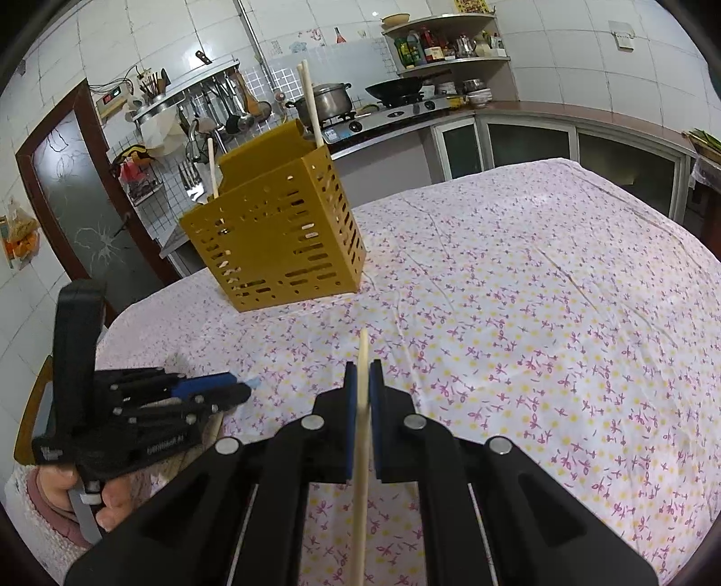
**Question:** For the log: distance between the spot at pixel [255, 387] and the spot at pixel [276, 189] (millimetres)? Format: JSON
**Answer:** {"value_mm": 158}

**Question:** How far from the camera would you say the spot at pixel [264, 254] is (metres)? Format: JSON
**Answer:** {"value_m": 0.243}

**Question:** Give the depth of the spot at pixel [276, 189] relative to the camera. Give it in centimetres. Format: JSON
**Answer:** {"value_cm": 20.2}

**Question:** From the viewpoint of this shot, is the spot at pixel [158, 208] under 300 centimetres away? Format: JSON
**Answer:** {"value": true}

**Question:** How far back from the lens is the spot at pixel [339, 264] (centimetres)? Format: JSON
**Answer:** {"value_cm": 24.2}

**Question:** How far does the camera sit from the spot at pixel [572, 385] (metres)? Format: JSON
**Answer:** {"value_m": 0.119}

